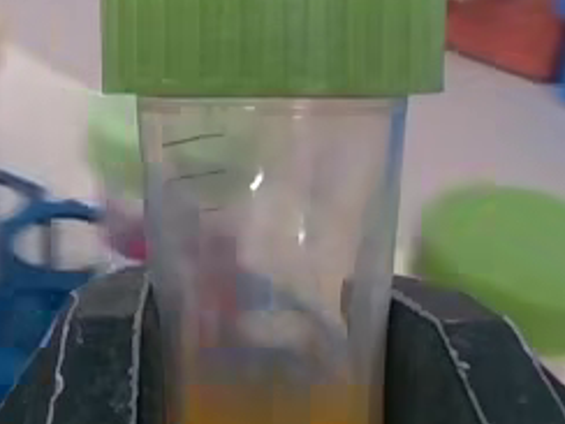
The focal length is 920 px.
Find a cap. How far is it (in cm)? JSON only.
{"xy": [228, 24], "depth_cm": 7.6}
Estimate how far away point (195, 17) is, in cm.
7.7
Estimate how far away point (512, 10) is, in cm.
48.0
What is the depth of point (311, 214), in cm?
8.0
